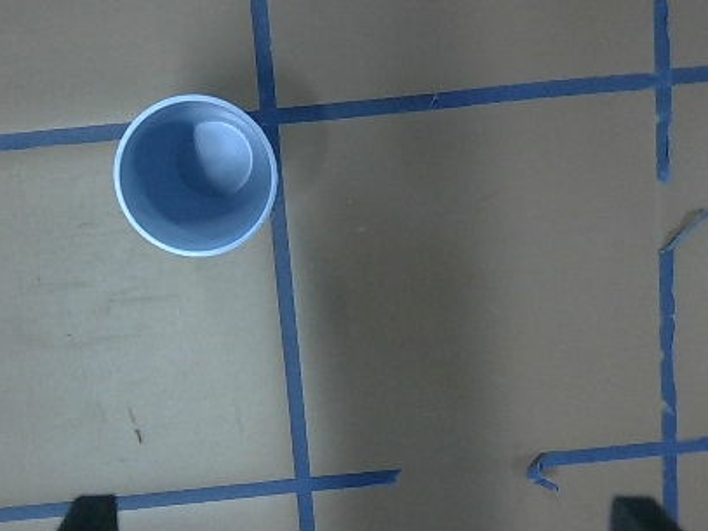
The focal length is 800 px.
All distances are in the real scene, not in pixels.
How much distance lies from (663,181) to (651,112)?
44 mm

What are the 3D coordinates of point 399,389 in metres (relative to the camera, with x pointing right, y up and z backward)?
(0.029, -0.079, -0.526)

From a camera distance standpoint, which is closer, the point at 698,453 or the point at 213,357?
the point at 213,357

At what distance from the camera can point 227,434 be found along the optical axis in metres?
0.52

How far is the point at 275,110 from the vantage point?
483mm

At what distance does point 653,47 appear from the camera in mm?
494

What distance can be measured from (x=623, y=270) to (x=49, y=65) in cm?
37.6

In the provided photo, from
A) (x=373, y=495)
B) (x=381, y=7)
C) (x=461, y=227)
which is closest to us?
(x=381, y=7)

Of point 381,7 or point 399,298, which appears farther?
point 399,298

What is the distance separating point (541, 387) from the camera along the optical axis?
53.3 centimetres

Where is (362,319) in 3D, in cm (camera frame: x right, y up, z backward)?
(0.5, -3.4, -51.4)

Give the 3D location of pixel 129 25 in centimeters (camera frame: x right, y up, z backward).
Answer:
(-13.3, 14.3, -46.4)

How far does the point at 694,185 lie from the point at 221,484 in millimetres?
356

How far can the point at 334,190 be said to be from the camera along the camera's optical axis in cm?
49.6

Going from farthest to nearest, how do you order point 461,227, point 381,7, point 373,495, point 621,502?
point 373,495 > point 461,227 > point 381,7 > point 621,502

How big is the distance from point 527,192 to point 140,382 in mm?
272

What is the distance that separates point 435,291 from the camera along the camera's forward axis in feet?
1.69

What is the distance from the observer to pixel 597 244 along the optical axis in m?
0.52

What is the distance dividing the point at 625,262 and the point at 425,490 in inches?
7.70

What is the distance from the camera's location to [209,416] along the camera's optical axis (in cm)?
51.9

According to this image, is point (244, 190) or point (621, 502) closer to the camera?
point (621, 502)

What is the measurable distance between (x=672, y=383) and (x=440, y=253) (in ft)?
0.58

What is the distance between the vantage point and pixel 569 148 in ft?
1.65
